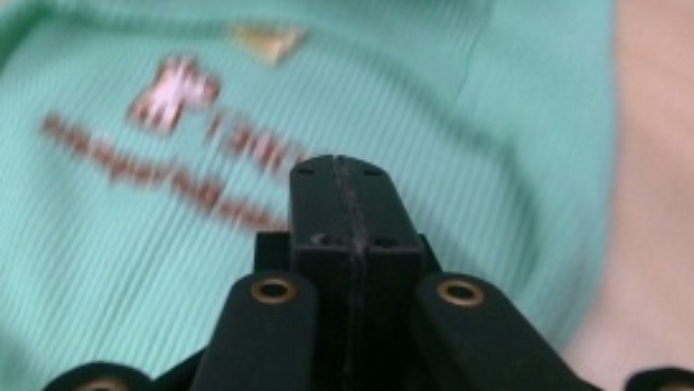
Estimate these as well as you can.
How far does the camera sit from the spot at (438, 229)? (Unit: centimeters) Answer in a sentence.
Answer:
The camera is separated from the spot at (438, 229) by 13.2 cm.
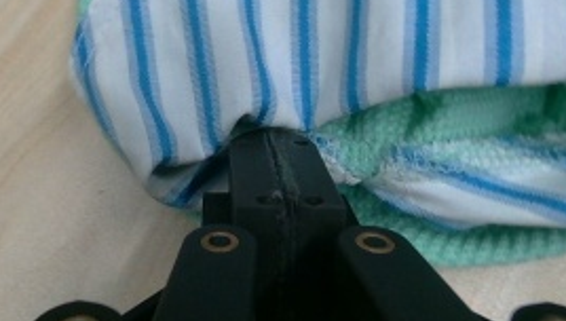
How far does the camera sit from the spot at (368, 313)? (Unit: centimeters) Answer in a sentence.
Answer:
The camera is separated from the spot at (368, 313) by 6.3 cm.
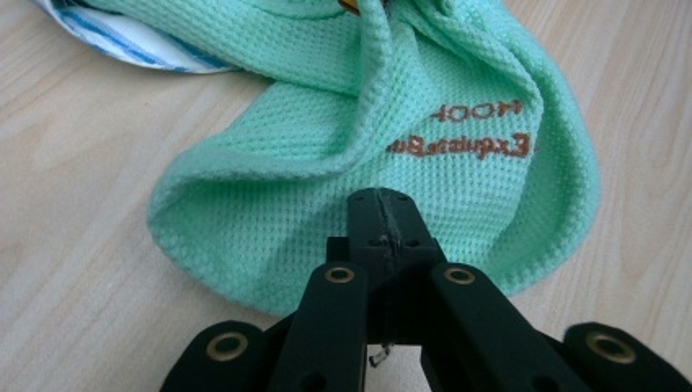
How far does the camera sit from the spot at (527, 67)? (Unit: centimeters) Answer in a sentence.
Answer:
The camera is separated from the spot at (527, 67) by 11.5 cm.
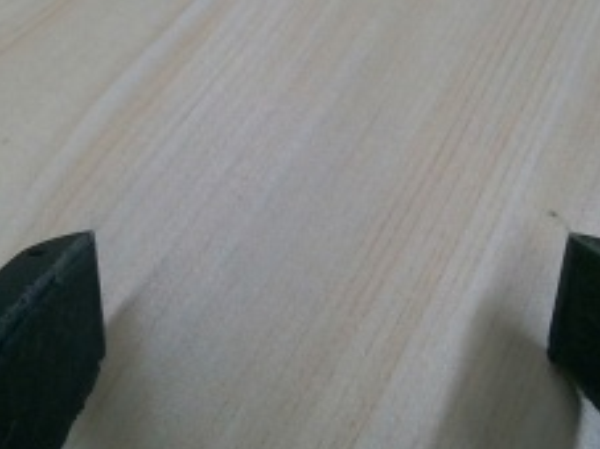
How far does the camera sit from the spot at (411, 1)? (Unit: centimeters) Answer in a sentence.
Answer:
The camera is separated from the spot at (411, 1) by 14.6 cm.
